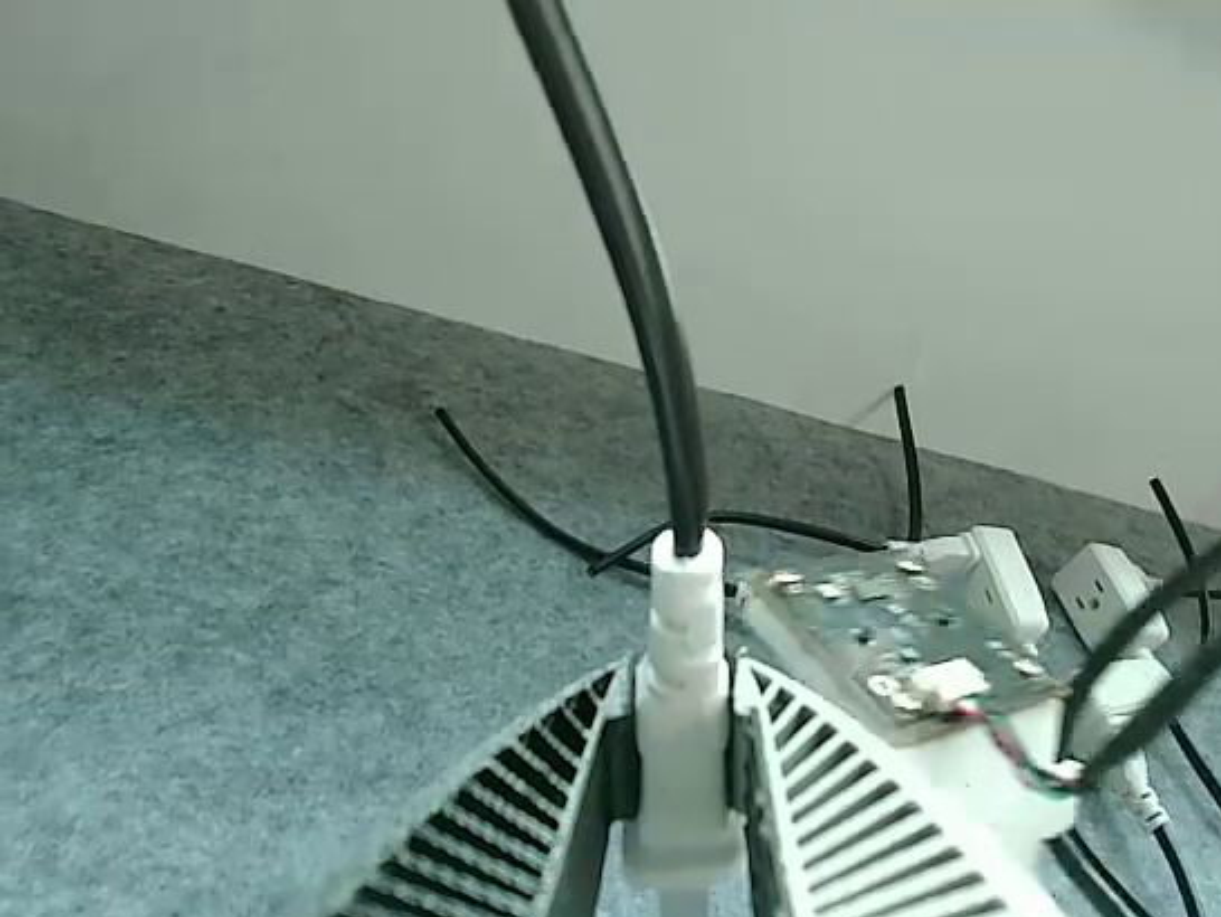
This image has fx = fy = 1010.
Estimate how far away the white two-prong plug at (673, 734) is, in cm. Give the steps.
Physical span ≈ 1.1 cm
Opposite edges: (636, 734), (725, 734)
Span in the image = 725 - 636 = 89 px
Depth = focal length · physical span / span in the image = 1010 · 1.1 / 89 = 12.5 cm
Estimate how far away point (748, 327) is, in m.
0.440
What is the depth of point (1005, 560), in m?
0.390
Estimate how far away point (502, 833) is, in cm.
10.0
